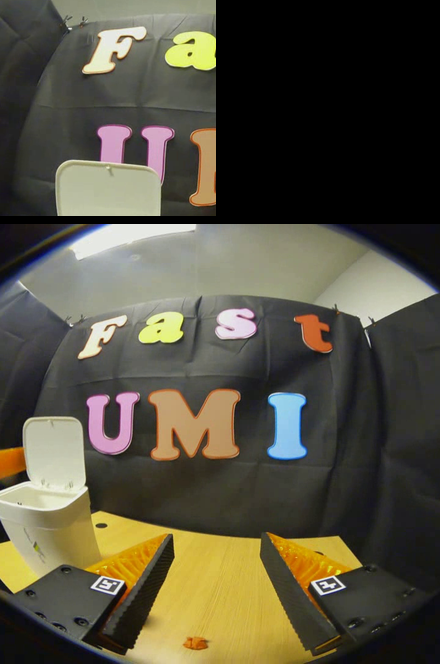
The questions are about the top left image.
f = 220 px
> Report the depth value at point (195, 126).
Depth: 67.5 centimeters.
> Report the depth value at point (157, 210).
Depth: 33.1 centimeters.
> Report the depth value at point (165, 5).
Depth: 184.7 centimeters.
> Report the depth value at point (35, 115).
Depth: 99.7 centimeters.
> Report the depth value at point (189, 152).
Depth: 65.1 centimeters.
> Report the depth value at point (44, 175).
Depth: 87.5 centimeters.
